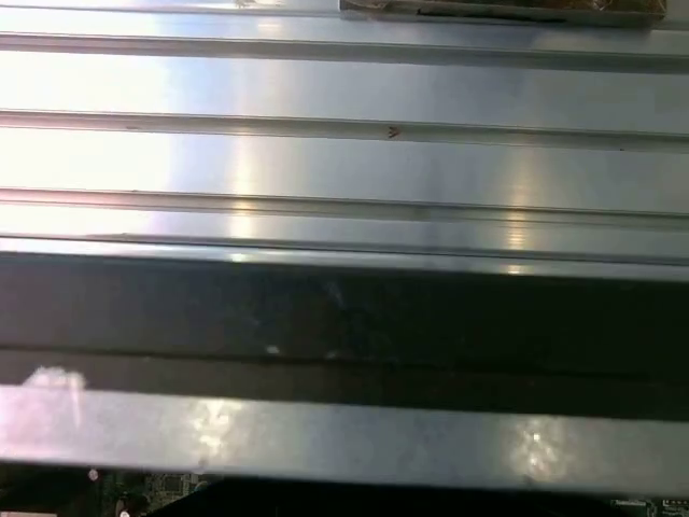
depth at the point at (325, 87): 0.216 meters
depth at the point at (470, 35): 0.215 meters
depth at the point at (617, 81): 0.212 meters
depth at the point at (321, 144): 0.217 meters
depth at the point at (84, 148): 0.216 meters
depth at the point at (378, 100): 0.216 meters
